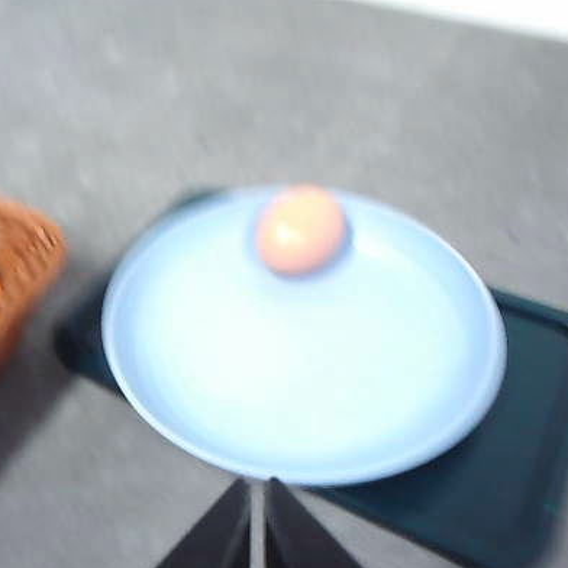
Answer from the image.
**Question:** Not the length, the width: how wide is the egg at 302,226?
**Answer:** Somewhere near 5.0 cm.

